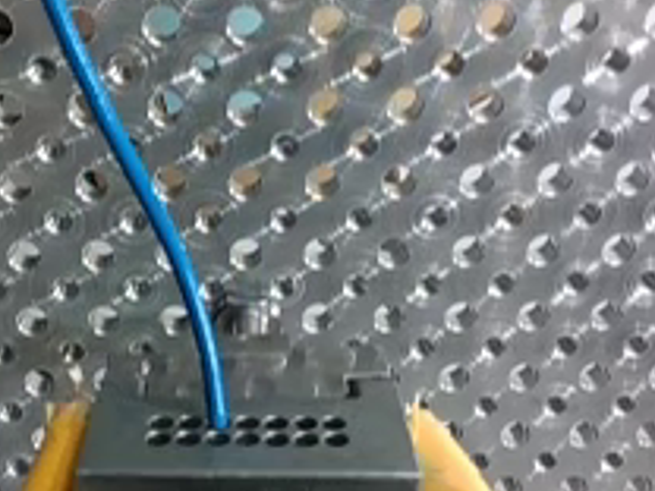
* **camera-to-spot at (584,240) distance:** 10.4 in.
* **camera-to-spot at (14,152) distance:** 9.4 in.
* **spatial distance the spot at (549,451) to the spot at (14,152):** 7.0 in.
* **range to the spot at (351,171):** 9.8 in.
* **the spot at (401,4) observed depth:** 9.2 in.
* **sensor-to-spot at (105,20) distance:** 9.0 in.
* **dist the spot at (492,253) to the spot at (584,240):** 1.0 in.
* **the spot at (549,451) observed depth:** 11.5 in.
